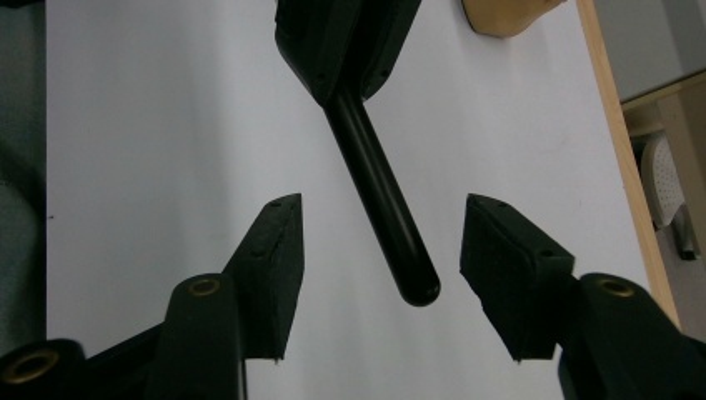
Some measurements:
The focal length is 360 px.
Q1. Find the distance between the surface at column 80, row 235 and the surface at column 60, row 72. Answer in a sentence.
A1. A straight line from the surface at column 80, row 235 to the surface at column 60, row 72 would be 7.9 cm long.

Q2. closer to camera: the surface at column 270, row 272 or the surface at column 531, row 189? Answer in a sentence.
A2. The nearer to the camera, of the surface at column 270, row 272 and the surface at column 531, row 189, is the surface at column 270, row 272.

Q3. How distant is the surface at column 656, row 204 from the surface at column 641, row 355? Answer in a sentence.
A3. The distance separating the surface at column 641, row 355 and the surface at column 656, row 204 is roughly 195.0 cm.

